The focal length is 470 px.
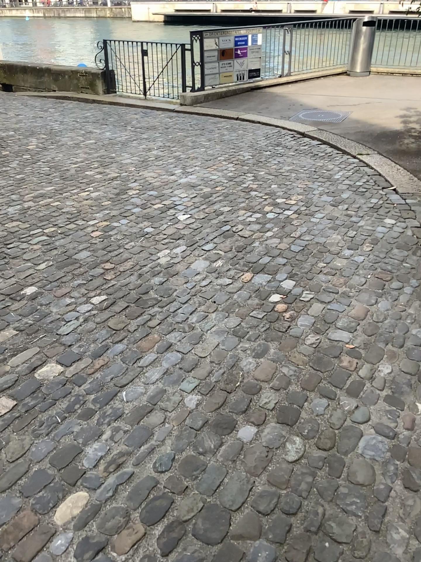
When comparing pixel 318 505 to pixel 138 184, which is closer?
pixel 318 505

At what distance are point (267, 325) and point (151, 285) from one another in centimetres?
79

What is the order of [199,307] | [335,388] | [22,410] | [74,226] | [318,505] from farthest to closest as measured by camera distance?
[74,226] > [199,307] > [335,388] > [22,410] > [318,505]

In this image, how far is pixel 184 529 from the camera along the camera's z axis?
1.50 metres

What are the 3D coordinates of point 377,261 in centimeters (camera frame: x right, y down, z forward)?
(114, -9, 317)

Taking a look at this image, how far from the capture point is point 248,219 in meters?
3.81

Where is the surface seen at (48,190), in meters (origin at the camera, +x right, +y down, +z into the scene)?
(-1.56, -0.81, 4.50)

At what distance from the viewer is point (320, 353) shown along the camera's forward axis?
230 cm

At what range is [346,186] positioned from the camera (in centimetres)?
459

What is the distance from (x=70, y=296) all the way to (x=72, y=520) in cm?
146

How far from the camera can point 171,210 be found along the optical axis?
3.98m

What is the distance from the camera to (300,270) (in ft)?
10.0

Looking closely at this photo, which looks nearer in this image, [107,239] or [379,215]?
[107,239]

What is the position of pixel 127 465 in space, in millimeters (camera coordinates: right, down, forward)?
(-303, 699, 1710)

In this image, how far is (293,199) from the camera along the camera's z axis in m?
4.22

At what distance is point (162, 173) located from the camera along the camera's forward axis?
4910 millimetres

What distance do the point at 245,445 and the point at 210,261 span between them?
157 centimetres

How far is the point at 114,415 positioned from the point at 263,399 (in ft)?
2.08

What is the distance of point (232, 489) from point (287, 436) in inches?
13.0

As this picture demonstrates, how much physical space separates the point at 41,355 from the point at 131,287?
75 cm

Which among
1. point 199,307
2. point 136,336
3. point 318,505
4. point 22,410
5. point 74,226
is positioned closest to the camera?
point 318,505

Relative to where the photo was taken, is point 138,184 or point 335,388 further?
point 138,184

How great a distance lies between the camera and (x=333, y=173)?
4.97m
